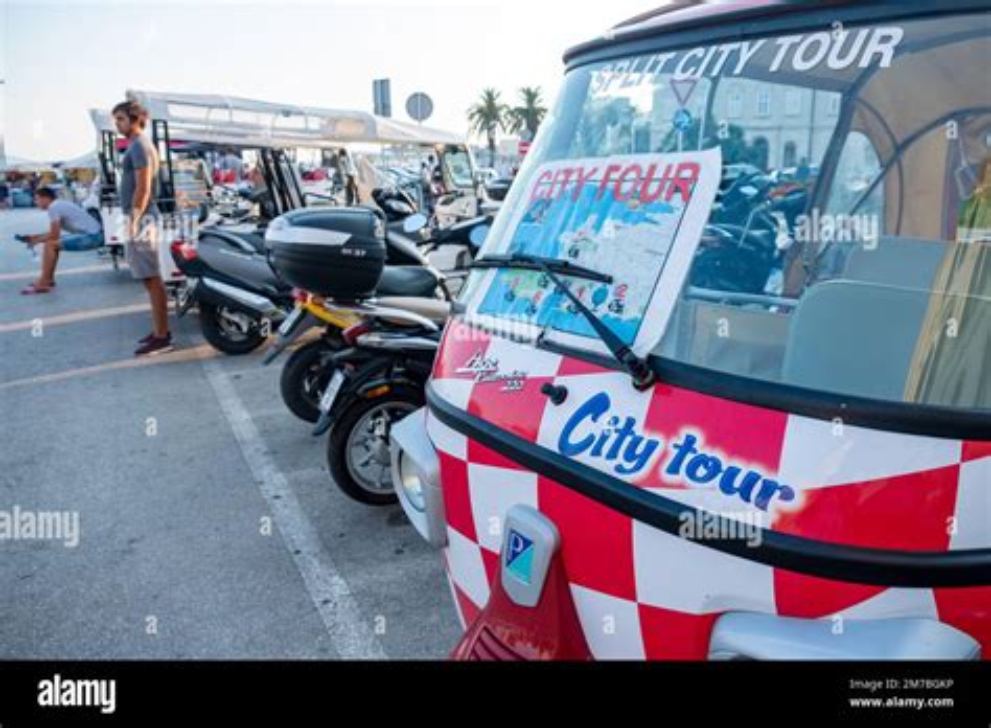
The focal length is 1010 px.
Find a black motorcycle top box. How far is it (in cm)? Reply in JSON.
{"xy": [329, 249], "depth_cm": 381.4}
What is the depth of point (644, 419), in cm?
239.8
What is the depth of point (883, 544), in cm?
222.4
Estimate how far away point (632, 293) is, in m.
2.51
